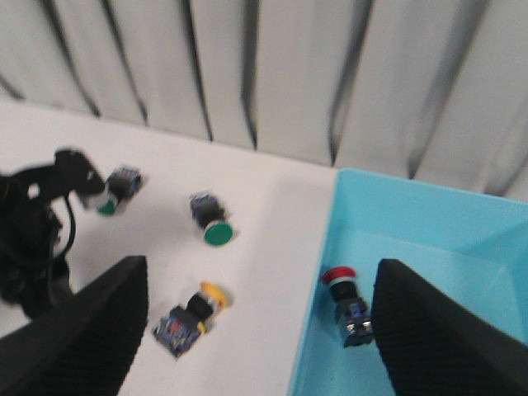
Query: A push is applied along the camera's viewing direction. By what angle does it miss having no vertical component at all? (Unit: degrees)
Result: 46 degrees.
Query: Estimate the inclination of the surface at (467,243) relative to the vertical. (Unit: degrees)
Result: 1 degree.
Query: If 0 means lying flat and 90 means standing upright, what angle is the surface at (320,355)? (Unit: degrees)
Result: 1 degree.
